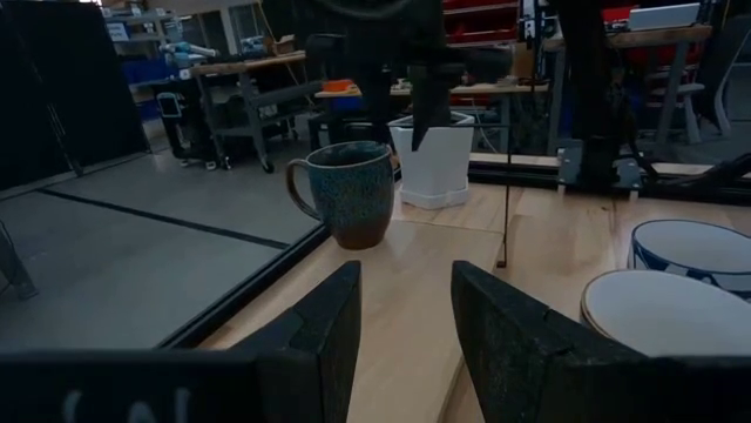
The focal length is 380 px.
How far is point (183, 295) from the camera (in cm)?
192.5
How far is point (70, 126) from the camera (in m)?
3.880
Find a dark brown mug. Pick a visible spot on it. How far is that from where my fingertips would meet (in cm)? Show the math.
Where the fingertips would meet: at (413, 281), depth ≈ 11.0 cm
Dark brown mug: at (346, 193), depth ≈ 40.8 cm
Forward = object depth - fingertip depth = 40.8 - 11.0 = 29.8 cm
Right of the fingertips ≈ -4.3 cm
Down from the fingertips ≈ -4.3 cm
Distance = √(forward² + right² + down²) = √(29.8² + (-4.3)² + (-4.3)²) = 30.4 cm
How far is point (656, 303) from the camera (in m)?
0.235
